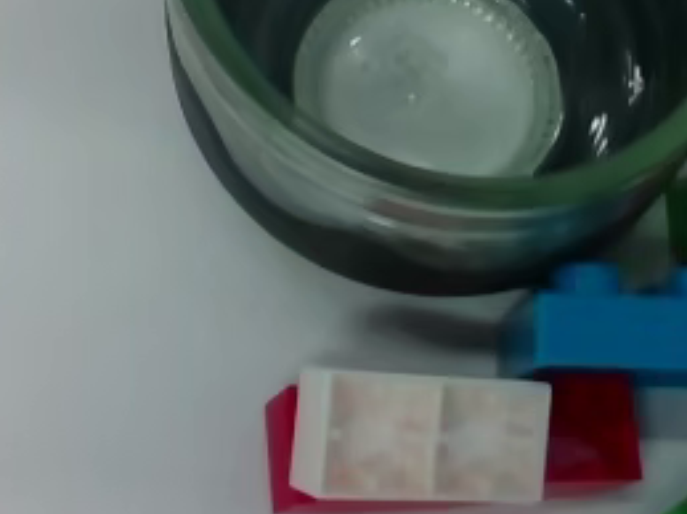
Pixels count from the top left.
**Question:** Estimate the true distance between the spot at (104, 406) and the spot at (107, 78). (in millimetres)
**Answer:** It comes to 49 mm.

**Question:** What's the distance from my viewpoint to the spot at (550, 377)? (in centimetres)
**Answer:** Its depth is about 21.3 cm.

